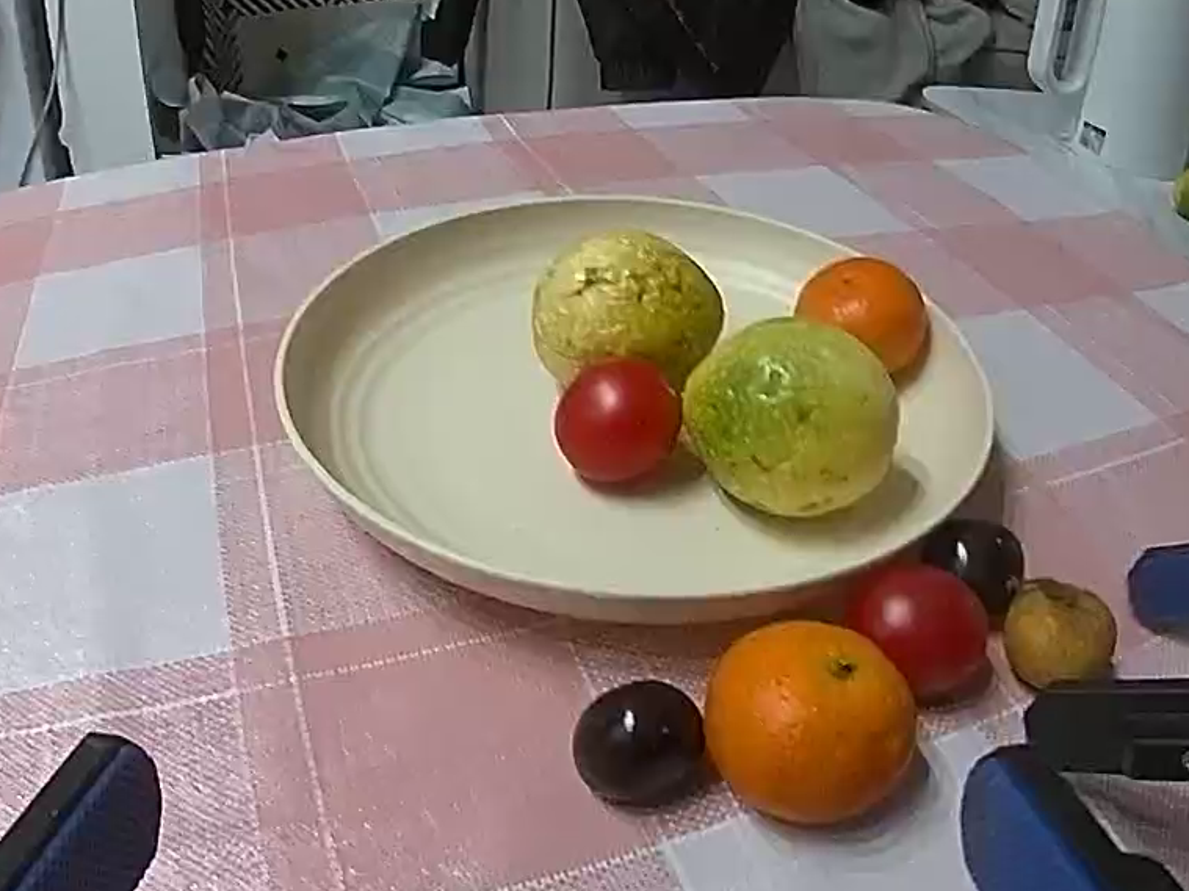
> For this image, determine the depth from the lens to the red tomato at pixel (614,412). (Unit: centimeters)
24.0
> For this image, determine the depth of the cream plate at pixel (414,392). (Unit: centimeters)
28.4
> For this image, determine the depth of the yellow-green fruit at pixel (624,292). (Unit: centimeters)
25.5
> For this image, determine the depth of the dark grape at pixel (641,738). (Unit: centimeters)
17.5
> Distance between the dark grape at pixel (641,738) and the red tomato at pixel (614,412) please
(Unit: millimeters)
92
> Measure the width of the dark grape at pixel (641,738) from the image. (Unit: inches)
1.0
